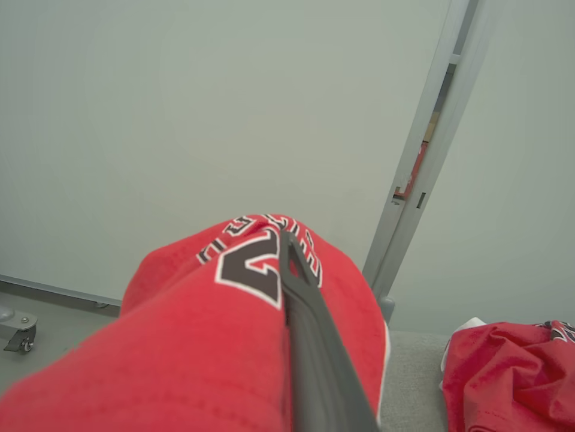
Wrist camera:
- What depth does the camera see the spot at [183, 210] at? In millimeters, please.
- Approx. 655 mm.
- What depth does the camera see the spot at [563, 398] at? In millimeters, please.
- Approx. 249 mm.
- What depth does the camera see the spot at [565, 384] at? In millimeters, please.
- Approx. 252 mm.
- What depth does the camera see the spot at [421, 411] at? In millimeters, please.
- Approx. 298 mm.
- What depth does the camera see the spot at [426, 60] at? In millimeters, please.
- Approx. 558 mm.
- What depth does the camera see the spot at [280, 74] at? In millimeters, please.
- Approx. 566 mm.
